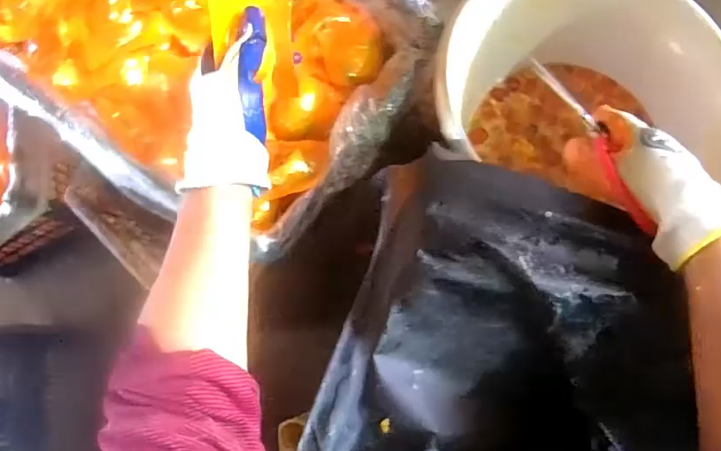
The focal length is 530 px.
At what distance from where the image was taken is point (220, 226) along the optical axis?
368 millimetres

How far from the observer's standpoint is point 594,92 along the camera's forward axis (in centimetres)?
65.3

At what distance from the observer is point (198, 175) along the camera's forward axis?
0.374 m

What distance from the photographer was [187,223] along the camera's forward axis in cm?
35.7

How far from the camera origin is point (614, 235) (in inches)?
13.79

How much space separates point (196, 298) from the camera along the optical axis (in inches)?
13.08

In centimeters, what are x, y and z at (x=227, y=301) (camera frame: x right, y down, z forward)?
(-9.0, 5.1, 35.0)

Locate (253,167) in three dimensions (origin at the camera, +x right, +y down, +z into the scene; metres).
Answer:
(-0.080, -0.045, 0.398)

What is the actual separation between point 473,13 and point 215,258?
0.342m

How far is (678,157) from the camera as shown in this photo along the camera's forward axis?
33.8cm

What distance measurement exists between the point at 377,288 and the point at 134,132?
307 mm

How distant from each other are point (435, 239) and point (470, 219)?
1.11 inches

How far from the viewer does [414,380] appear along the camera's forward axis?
0.359 m

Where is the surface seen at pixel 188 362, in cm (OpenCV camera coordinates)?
(-9.9, 7.6, 28.7)

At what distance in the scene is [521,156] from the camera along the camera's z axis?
683 mm
